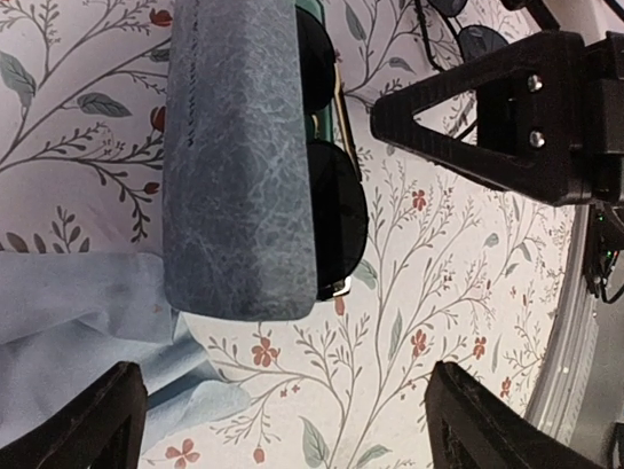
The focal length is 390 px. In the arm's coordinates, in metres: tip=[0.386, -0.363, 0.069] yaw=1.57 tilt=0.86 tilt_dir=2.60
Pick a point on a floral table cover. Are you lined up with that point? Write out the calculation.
Floral table cover: at (48, 16)
Where the gripper would land, going straight down: (210, 354)
Error right in the image ≈ -0.085 m
Error up in the image ≈ 0.135 m
Image right, in the arm's axes = (cos(yaw), sin(yaw)) = (cos(1.57), sin(1.57)) = (0.001, 1.000)
Image up, in the arm's axes = (-sin(yaw), cos(yaw)) = (-1.000, 0.001)
Move = error right · image right + error up · image up = -0.085 · (0.001, 1.000) + 0.135 · (-1.000, 0.001) = (-0.135, -0.085) m
Target = tip + move = (0.386, -0.363) + (-0.135, -0.085) = (0.251, -0.448) m
Length of the move = √((-0.135)² + (-0.085)²) = 0.160 m
Lined up (within 0.02 m)? 0.160 ≥ 0.02, so no
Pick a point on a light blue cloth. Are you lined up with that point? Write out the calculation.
Light blue cloth: at (28, 328)
Where the gripper would land, going straight down: (210, 354)
Error right in the image ≈ -0.070 m
Error up in the image ≈ 0.006 m
Image right, in the arm's axes = (cos(yaw), sin(yaw)) = (cos(1.57), sin(1.57)) = (0.001, 1.000)
Image up, in the arm's axes = (-sin(yaw), cos(yaw)) = (-1.000, 0.001)
Move = error right · image right + error up · image up = -0.070 · (0.001, 1.000) + 0.006 · (-1.000, 0.001) = (-0.006, -0.070) m
Target = tip + move = (0.386, -0.363) + (-0.006, -0.070) = (0.380, -0.433) m
Length of the move = √((-0.006)² + (-0.070)²) = 0.070 m
Lined up (within 0.02 m)? 0.070 ≥ 0.02, so no
